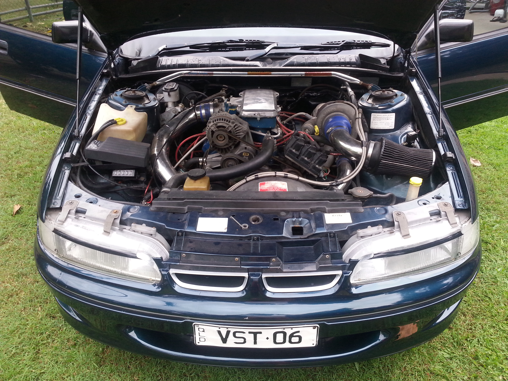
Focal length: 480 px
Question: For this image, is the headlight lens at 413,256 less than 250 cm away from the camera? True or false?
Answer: true

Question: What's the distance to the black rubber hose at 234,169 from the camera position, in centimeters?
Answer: The camera is 174.7 cm from the black rubber hose at 234,169.

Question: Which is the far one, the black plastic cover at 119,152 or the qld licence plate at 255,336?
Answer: My answer is the black plastic cover.

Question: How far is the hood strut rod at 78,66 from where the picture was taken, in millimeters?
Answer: About 1943 mm.

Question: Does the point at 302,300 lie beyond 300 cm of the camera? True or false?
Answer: false

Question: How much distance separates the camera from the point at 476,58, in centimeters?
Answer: About 246.5 cm from the camera.

